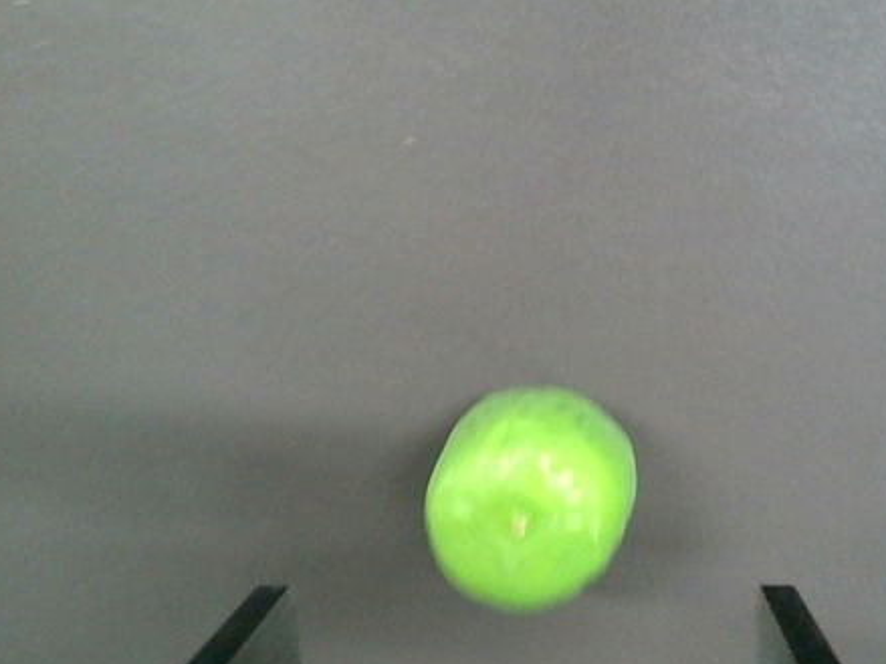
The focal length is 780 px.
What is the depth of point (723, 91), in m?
0.299
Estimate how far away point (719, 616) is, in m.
0.318
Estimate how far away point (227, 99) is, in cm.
30.5
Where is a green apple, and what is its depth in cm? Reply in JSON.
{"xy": [531, 487], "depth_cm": 25.0}
